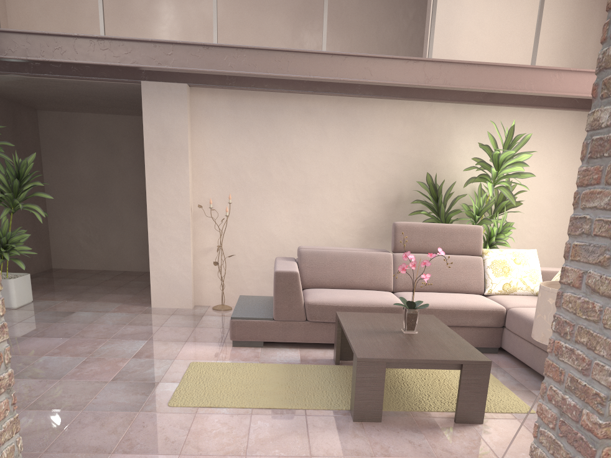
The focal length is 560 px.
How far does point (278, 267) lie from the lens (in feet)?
14.3

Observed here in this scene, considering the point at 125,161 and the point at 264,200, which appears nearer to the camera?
the point at 264,200

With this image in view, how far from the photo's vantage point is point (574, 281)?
1752 mm

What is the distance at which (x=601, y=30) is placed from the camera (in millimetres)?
5941

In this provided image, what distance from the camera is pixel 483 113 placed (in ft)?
19.2

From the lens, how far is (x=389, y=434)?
2636 millimetres

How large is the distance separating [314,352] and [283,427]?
149 cm

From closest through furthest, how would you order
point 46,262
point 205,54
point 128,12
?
point 205,54, point 128,12, point 46,262

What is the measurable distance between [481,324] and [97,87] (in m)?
4.29

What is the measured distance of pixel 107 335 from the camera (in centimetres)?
444

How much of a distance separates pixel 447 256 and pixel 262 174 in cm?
199

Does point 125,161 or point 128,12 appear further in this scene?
point 125,161

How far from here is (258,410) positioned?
2911mm

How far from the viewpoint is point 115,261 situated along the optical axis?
8163 mm

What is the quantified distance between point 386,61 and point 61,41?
256cm

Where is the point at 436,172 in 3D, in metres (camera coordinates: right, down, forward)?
(1.29, -0.54, 5.85)

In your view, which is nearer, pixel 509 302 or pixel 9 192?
pixel 509 302

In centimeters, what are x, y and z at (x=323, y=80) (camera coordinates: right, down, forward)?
(16, -117, 508)

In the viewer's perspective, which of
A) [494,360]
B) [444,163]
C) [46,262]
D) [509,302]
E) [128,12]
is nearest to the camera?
[494,360]

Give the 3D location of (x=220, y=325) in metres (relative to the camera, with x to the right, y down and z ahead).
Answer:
(-0.75, 0.83, 4.93)

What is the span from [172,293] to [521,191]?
353cm

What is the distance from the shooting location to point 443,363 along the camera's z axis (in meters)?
2.82

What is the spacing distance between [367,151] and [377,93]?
0.52m
